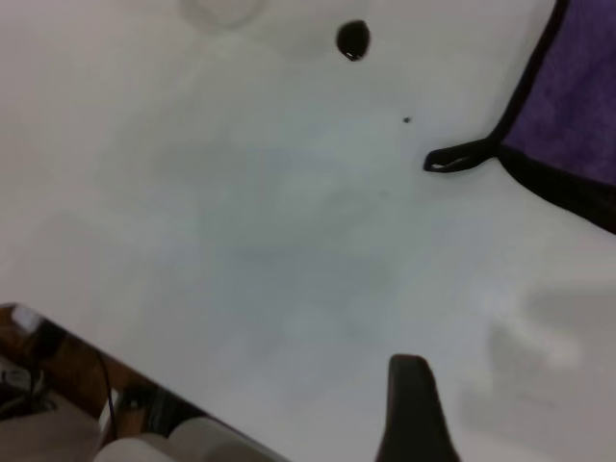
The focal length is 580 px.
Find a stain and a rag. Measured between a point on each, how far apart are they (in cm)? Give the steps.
Stain: pixel (353, 39), depth ~ 43.8 cm
Rag: pixel (577, 107), depth ~ 36.5 cm
Gap across the image ~ 14.8 cm
Depth gap = 43.8 - 36.5 = 7.3 cm
Distance = sqrt(gap across the image**2 + depth gap**2) = sqrt(14.8**2 + 7.3**2) = 16.5 cm
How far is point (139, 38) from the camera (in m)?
0.505
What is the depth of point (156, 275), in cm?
46.0
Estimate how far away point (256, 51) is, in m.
0.464
